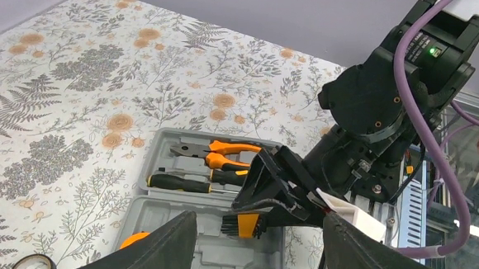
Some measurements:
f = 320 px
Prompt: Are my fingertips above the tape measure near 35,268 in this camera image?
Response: yes

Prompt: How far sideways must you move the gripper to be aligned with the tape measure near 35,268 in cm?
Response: left: 25.9cm

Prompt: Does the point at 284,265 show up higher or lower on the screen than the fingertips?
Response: lower

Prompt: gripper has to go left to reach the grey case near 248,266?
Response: yes

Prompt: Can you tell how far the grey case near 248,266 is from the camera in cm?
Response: 39.2cm

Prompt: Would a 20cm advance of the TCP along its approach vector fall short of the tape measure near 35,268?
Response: no

